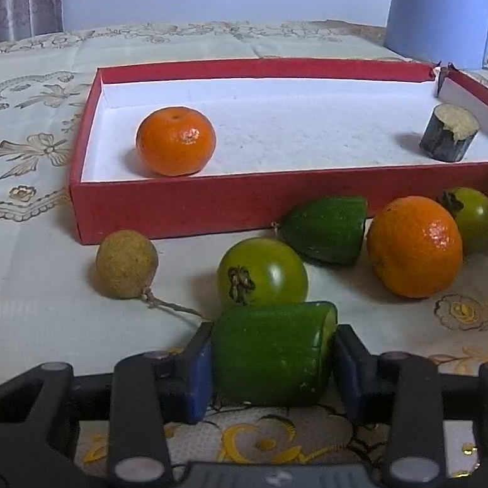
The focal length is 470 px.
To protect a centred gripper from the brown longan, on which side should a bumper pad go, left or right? left
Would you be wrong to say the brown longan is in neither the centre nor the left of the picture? yes
